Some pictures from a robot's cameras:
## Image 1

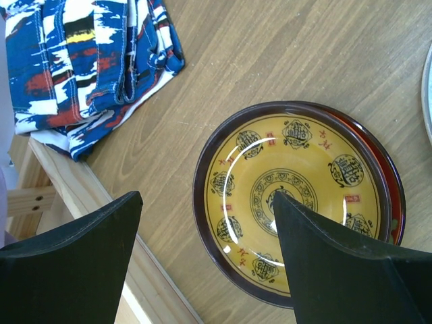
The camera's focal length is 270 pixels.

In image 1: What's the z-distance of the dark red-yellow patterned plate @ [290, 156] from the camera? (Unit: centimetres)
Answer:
20.1 cm.
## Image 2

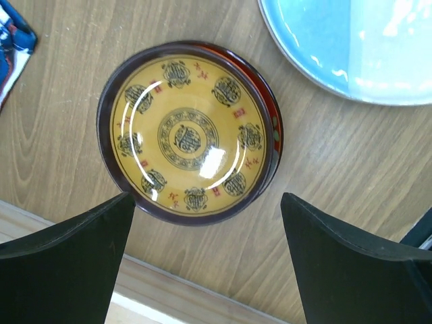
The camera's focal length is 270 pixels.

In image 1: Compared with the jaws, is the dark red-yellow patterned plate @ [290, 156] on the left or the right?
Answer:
Right.
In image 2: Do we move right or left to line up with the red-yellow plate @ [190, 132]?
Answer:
Left.
